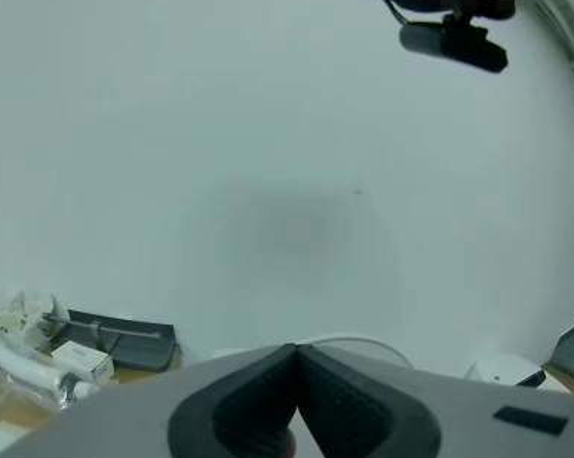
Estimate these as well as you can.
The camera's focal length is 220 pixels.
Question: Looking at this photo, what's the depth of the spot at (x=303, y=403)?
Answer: Around 9.2 cm

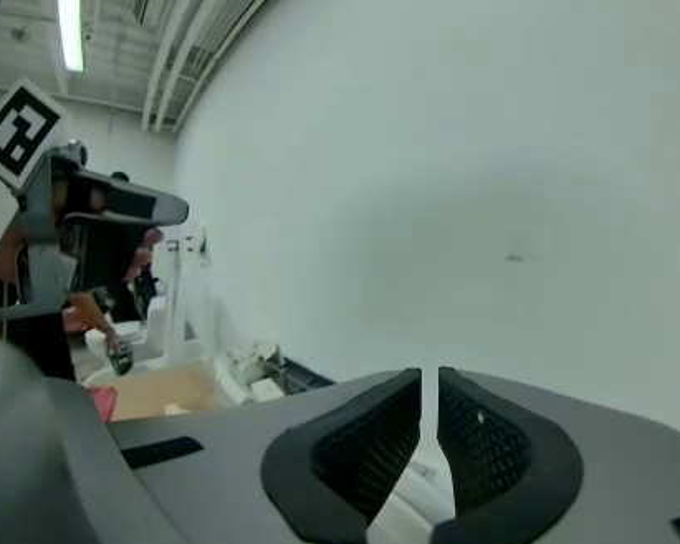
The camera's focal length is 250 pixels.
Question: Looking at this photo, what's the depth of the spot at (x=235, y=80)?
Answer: Around 129.0 cm

